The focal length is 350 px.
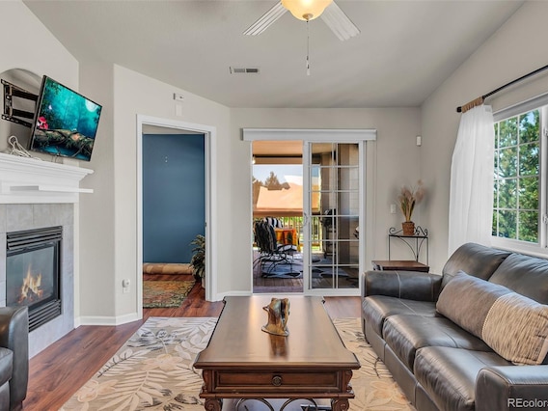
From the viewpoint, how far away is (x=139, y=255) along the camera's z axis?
382 cm

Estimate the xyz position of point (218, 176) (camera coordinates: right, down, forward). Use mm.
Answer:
(-735, -387, 4593)

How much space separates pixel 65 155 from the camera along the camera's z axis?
3.08m

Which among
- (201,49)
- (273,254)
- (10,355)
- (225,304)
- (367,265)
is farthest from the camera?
(273,254)

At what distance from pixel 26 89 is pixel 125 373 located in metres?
2.43

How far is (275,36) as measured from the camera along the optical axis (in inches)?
121

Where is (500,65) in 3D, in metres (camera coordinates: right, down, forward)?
(1.95, -1.22, 3.11)

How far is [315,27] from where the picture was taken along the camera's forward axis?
2.96m

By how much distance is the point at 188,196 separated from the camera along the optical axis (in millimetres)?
6237

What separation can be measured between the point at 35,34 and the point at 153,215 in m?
3.77

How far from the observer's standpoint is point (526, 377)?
1.33 metres

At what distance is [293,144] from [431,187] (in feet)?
11.3

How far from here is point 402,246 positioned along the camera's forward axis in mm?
4841

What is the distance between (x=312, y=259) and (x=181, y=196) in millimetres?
2731

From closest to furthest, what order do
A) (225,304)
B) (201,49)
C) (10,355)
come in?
(10,355), (225,304), (201,49)

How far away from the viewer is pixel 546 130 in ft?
8.98

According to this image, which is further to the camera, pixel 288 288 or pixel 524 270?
pixel 288 288

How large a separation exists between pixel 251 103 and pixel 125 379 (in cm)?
344

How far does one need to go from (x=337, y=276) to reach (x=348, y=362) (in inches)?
128

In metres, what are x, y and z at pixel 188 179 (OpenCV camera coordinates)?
(-1.53, -0.46, 6.23)

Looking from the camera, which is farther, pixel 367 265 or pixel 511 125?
pixel 367 265

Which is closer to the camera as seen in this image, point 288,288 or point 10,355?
point 10,355

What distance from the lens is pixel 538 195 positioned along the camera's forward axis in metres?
2.81
